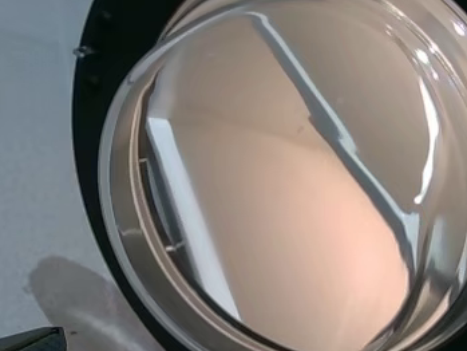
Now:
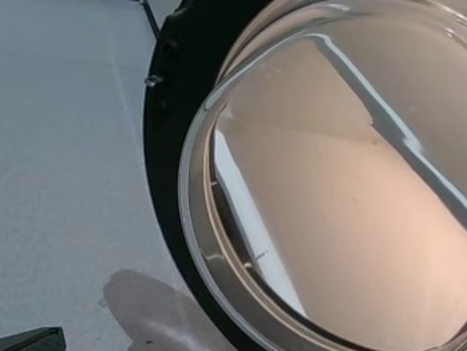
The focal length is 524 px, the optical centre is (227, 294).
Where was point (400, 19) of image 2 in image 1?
[338, 9]
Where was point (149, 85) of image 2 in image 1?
[79, 56]
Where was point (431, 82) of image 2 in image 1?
[364, 77]
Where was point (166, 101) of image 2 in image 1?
[97, 76]
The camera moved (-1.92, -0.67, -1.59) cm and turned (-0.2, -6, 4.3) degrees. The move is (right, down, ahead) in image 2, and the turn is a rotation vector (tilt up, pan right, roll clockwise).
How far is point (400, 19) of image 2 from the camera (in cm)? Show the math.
Same point in image 1: (338, 9)
Lens distortion: too large to triangulate
Depth ≈ 28.6 cm
